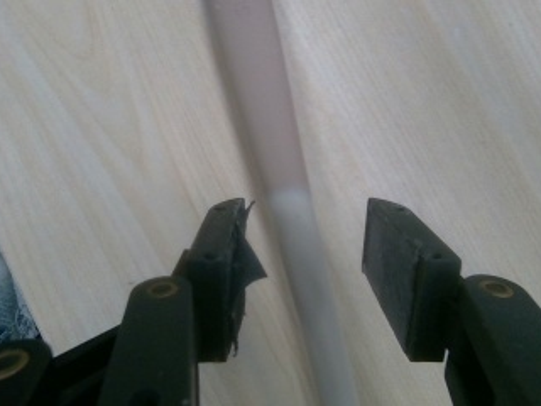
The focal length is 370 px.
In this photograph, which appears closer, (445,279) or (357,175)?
(445,279)

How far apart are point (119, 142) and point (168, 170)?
23 millimetres

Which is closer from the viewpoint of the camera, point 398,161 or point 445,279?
point 445,279

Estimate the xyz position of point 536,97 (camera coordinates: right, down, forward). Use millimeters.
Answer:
(109, -43, 148)

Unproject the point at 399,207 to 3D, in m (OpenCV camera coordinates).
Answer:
(0.033, 0.001, 0.094)

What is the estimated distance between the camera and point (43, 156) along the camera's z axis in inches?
5.90

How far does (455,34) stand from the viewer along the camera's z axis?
15.0 centimetres

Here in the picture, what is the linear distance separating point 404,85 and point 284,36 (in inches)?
2.09

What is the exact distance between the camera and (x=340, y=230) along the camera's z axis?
0.485ft

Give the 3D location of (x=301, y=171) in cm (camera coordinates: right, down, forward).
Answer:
(1.3, -1.3, 14.9)

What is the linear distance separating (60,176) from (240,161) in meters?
0.074

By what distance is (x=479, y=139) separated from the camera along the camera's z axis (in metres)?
0.148

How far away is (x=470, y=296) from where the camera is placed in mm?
65

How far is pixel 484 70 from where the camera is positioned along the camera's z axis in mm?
149

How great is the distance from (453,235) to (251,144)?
90 millimetres

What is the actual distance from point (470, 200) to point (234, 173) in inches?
3.79

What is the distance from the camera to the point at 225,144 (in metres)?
0.150

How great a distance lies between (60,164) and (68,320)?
2.49 inches

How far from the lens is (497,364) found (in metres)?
0.052

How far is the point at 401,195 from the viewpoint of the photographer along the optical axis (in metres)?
0.148
